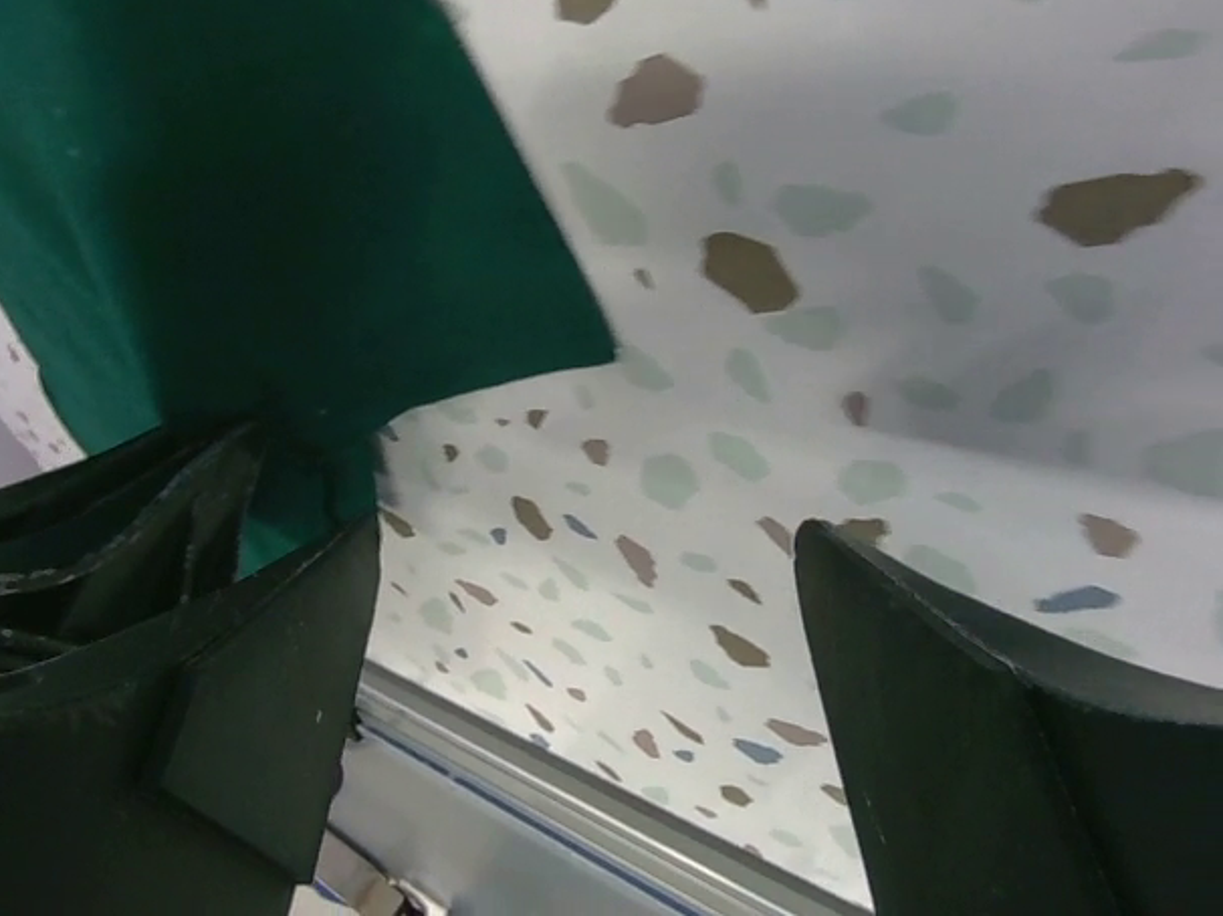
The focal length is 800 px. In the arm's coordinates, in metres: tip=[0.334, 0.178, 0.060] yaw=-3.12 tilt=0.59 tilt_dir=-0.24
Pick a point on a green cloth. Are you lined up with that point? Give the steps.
Green cloth: at (229, 174)
Going straight down, the gripper lands at: (713, 391)
Error right in the picture ≈ -0.117 m
Error up in the picture ≈ 0.036 m
Picture right, in the arm's axes = (cos(yaw), sin(yaw)) = (cos(-3.12), sin(-3.12)) = (-1.000, -0.022)
Picture up, in the arm's axes = (-sin(yaw), cos(yaw)) = (0.022, -1.000)
Move = error right · picture right + error up · picture up = -0.117 · (-1.000, -0.022) + 0.036 · (0.022, -1.000) = (0.118, -0.033) m
New position = tip + move = (0.334, 0.178) + (0.118, -0.033) = (0.452, 0.145) m
Distance to move = √(0.118² + (-0.033)²) = 0.123 m
Lined up (within 0.02 m)? 0.123 ≥ 0.02, so no
